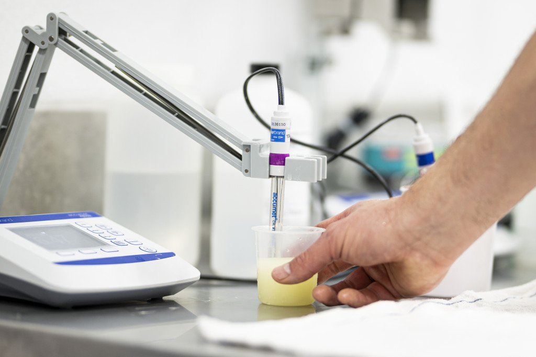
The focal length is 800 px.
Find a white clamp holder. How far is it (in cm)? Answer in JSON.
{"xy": [291, 163], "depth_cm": 69.9}
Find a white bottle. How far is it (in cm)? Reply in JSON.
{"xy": [253, 192], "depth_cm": 93.3}
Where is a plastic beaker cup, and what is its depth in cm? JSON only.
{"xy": [280, 255], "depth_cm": 73.3}
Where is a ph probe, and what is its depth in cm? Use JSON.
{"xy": [278, 162], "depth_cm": 70.6}
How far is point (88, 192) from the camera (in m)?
0.967
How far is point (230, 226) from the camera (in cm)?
94.6
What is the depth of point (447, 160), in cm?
68.7
